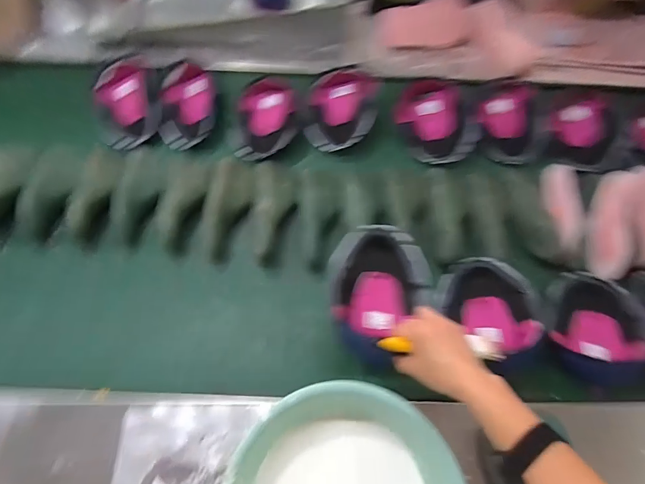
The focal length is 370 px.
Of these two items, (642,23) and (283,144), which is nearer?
(283,144)

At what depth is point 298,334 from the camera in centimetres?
71.9

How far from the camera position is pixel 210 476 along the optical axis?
0.566m

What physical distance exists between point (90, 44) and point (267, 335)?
0.905 m

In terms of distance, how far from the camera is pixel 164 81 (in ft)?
2.944

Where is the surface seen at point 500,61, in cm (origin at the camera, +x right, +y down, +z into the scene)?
(43.1, -43.7, 90.6)

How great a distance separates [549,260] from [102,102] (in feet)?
3.462

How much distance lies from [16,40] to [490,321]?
1.390m

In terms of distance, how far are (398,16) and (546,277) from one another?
2.530 feet

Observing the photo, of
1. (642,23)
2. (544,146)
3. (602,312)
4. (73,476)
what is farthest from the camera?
(642,23)

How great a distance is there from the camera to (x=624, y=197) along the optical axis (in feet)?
2.526

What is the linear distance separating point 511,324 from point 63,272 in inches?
32.83

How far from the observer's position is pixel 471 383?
0.408 metres

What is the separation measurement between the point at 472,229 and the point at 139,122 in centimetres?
78.0

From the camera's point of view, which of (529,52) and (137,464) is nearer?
(137,464)

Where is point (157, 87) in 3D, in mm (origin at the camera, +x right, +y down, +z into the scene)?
(-396, -371, 897)

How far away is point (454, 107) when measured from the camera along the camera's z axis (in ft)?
2.774

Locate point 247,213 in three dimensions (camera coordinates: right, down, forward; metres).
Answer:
(-0.153, -0.059, 0.765)

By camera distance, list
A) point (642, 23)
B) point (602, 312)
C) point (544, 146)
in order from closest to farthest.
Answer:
point (602, 312) → point (544, 146) → point (642, 23)

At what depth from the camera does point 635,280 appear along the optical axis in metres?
0.749

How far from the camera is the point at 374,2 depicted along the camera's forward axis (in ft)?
3.372

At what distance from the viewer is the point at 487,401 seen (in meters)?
0.391

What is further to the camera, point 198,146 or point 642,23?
point 642,23
